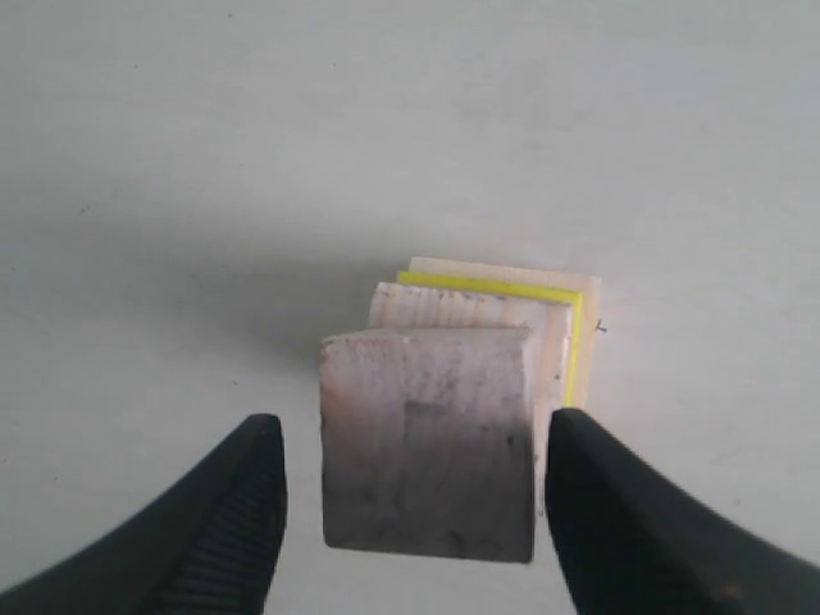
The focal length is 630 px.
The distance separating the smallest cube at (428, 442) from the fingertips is 0.4 centimetres.
